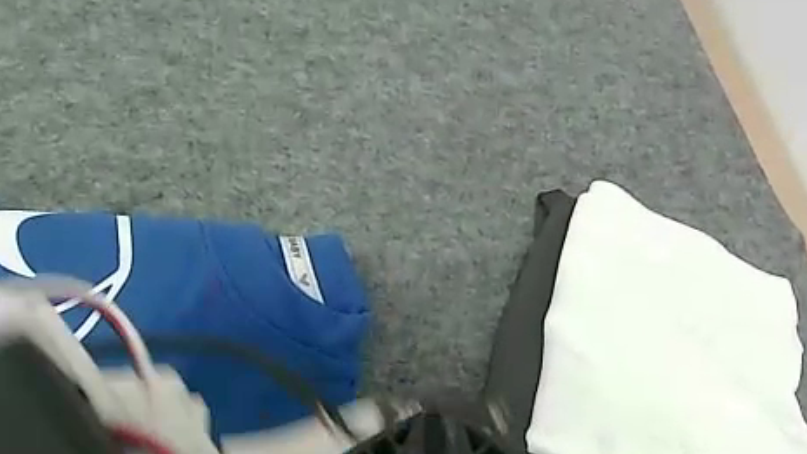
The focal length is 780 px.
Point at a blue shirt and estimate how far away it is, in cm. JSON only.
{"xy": [186, 319], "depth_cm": 31.8}
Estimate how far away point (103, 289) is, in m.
0.32
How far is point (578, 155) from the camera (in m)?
0.49
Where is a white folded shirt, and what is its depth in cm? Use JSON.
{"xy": [673, 367], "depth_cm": 39.1}
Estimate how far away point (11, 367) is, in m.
0.12
